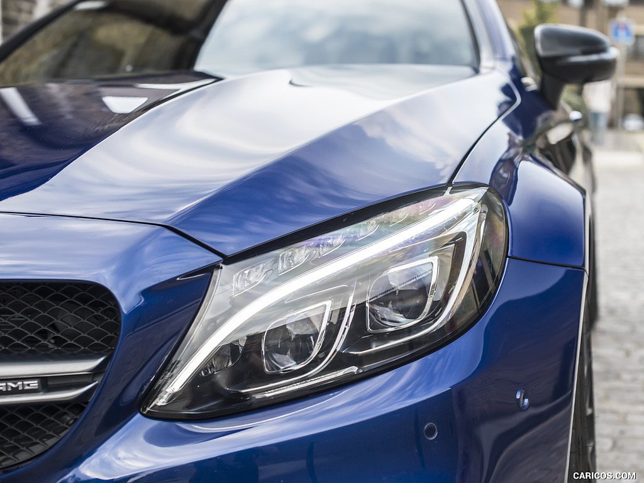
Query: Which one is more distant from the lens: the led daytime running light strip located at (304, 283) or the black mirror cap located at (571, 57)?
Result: black mirror cap
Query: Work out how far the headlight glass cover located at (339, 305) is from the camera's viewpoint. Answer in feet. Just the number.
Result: 5.4
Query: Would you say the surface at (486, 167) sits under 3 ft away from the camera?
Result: No.
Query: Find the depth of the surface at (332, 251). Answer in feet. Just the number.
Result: 5.5
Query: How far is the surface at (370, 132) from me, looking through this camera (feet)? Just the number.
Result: 6.3
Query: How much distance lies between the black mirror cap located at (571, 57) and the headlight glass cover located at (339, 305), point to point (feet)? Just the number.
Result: 4.4
